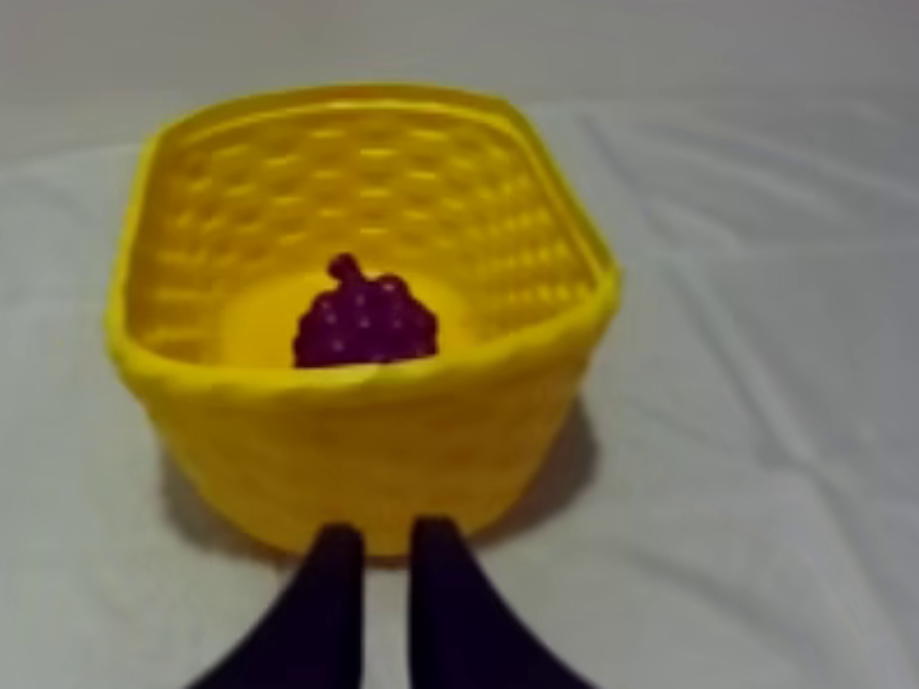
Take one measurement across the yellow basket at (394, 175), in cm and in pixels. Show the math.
Physical size: about 16.6 cm
Edge pixels: (108, 321), (608, 321)
Size in pixels = 608 - 108 = 500 px
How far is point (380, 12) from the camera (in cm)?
61.6
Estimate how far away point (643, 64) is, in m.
0.67
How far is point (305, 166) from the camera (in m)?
0.45
